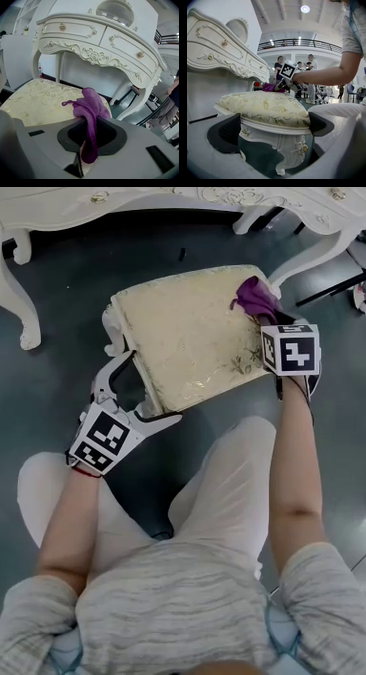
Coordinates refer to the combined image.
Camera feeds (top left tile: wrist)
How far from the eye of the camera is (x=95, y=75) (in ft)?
2.343

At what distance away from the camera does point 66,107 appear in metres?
0.123

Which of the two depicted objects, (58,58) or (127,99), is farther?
(127,99)

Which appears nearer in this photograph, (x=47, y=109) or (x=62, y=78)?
(x=47, y=109)

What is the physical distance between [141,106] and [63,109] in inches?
21.15

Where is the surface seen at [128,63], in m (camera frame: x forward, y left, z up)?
(0.212, -0.195, 0.132)

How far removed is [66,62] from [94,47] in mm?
605

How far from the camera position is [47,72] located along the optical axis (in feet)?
2.601

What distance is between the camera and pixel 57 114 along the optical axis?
0.331 ft

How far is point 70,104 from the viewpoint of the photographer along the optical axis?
13.5 centimetres

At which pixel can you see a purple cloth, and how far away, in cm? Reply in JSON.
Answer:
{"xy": [91, 105], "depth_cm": 10.8}

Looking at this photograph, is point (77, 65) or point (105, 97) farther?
point (105, 97)

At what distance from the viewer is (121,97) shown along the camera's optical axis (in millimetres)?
833

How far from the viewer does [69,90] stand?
0.590 ft

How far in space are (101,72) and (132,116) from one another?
37.11 inches

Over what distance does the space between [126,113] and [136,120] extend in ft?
2.212

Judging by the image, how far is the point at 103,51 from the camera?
0.707 feet

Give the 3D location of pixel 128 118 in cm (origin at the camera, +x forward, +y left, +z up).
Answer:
(65.9, -62.2, -46.8)
